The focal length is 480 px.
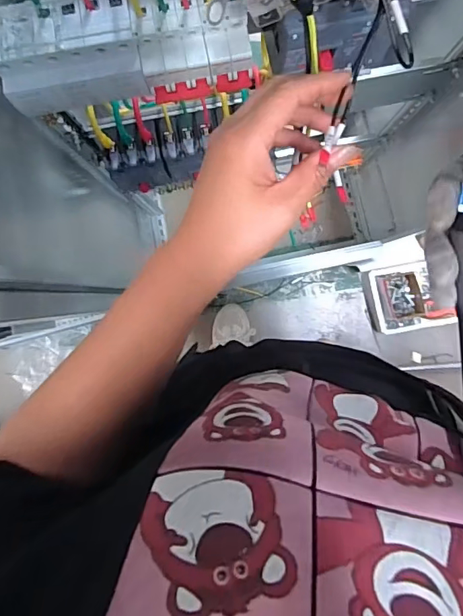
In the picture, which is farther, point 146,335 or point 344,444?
point 146,335

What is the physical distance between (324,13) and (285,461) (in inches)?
12.18

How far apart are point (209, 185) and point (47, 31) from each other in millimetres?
188

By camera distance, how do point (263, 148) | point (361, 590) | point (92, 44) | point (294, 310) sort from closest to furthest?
1. point (361, 590)
2. point (263, 148)
3. point (92, 44)
4. point (294, 310)

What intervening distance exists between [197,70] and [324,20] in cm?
10.8

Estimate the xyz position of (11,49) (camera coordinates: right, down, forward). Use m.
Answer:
(-0.164, -0.193, 0.323)

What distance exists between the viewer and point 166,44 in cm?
34.5

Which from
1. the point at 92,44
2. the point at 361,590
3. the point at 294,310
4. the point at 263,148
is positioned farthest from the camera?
the point at 294,310

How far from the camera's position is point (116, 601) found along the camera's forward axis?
183mm

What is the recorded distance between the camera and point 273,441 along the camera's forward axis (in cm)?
23.6

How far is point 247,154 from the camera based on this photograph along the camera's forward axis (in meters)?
0.259

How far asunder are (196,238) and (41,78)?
194 millimetres

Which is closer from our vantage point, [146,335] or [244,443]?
[244,443]

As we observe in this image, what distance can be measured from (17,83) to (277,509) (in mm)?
340

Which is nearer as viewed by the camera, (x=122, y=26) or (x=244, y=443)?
(x=244, y=443)

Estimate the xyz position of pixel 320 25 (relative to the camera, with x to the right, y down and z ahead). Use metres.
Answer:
(0.070, -0.223, 0.332)

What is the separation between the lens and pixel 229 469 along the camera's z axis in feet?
0.719

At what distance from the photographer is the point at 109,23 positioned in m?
0.324

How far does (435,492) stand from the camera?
22.4cm

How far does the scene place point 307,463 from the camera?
0.741 ft

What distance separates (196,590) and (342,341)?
1.195 metres

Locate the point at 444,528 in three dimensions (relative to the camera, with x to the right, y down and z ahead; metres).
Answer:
(0.085, 0.083, 0.212)

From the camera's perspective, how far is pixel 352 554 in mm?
197
